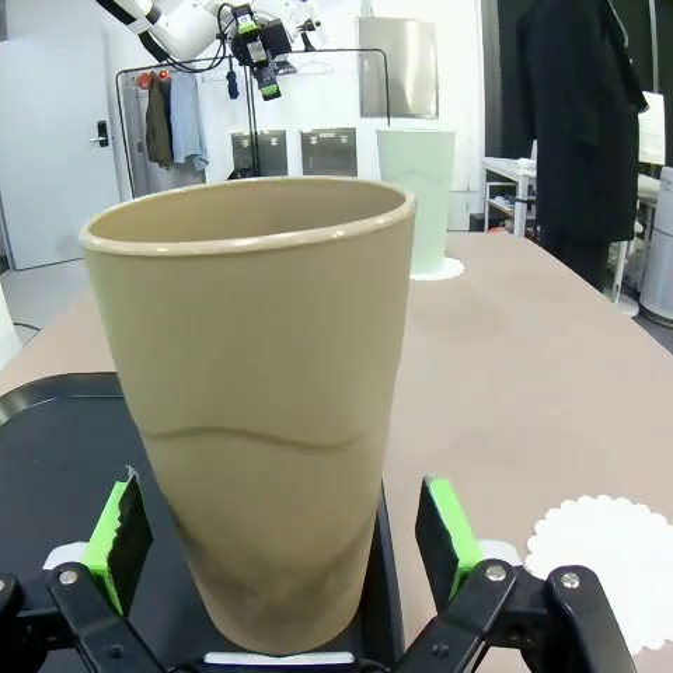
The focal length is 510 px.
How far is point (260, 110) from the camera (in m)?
3.487
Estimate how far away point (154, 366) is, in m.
0.108
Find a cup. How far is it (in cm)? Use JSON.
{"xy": [257, 422], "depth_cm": 10.9}
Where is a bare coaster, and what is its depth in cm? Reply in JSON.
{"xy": [616, 568], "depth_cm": 18.3}
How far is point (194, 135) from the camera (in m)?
3.499
